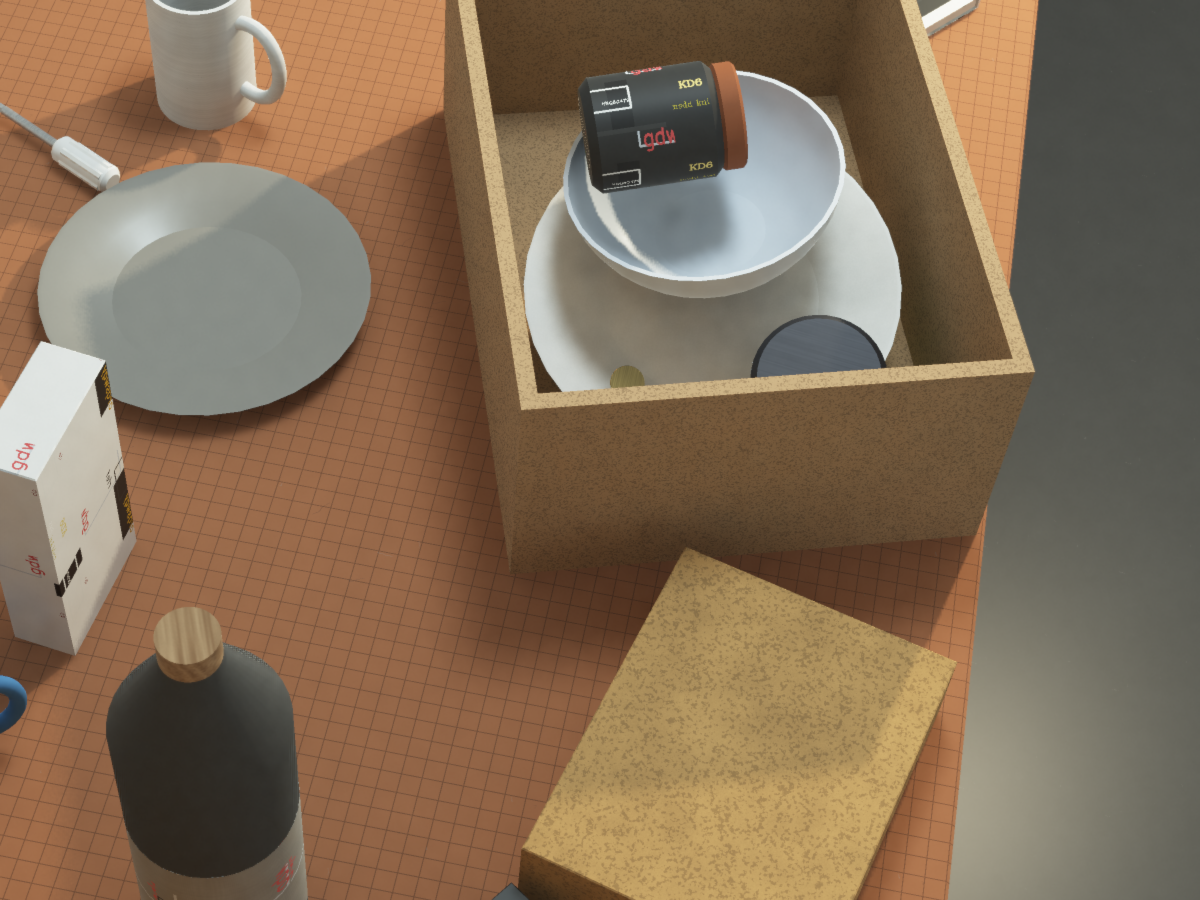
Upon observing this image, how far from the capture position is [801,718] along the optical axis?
4.303 feet

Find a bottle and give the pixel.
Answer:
[207,769]

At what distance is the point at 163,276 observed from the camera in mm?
1541

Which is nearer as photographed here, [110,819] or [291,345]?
[110,819]

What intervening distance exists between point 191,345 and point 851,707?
1.652ft

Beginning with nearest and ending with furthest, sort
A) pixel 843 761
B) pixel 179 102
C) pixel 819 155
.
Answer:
1. pixel 843 761
2. pixel 819 155
3. pixel 179 102

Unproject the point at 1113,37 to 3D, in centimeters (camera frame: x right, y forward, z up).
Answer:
(67.5, 301.6, 54.2)

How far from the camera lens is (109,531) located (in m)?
1.364

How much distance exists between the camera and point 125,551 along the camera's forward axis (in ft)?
4.608

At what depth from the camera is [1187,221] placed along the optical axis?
2.831m

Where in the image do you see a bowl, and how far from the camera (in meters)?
[722,205], 1.516 meters

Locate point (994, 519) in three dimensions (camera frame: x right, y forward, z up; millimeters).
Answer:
(438, 2546, -77)

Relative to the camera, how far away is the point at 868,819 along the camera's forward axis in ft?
4.189

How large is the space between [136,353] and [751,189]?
418 millimetres

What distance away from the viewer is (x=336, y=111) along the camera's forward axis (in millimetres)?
1647

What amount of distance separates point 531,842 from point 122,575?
0.327 m

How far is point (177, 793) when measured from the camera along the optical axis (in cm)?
106.0

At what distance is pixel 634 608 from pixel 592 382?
0.503 feet

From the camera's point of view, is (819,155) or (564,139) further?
(564,139)
